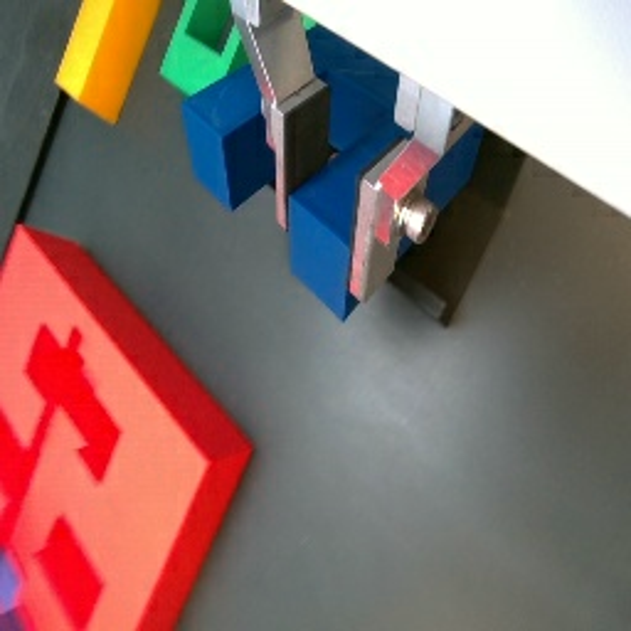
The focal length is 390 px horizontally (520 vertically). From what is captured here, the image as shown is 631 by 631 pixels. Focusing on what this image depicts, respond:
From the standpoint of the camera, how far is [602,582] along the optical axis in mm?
187

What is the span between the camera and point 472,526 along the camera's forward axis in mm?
211

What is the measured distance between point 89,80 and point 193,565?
29.9 centimetres

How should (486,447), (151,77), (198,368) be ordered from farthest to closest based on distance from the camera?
1. (151,77)
2. (198,368)
3. (486,447)

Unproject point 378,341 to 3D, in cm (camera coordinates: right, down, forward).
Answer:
(4.3, 1.1, 23.9)

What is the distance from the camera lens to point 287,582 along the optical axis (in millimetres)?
252

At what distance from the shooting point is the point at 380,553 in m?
0.229

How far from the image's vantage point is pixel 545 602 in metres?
0.195

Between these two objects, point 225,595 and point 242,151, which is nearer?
point 242,151

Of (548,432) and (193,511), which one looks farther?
(193,511)

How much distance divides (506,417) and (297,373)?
127 millimetres

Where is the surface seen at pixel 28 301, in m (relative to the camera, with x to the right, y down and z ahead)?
(-0.215, -0.009, 0.294)

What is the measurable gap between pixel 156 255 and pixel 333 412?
0.587ft

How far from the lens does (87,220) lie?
0.355 metres

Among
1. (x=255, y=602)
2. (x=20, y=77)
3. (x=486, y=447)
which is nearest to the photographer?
(x=486, y=447)

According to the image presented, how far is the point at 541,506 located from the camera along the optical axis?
0.653 feet

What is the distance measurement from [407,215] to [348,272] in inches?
1.47

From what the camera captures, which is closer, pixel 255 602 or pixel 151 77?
pixel 255 602

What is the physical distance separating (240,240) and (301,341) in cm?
7.6

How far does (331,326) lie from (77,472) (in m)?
0.188

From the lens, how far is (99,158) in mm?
355

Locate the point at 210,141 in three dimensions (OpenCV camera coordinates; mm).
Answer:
(-47, -64, 186)

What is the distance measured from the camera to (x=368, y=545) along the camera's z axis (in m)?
0.233
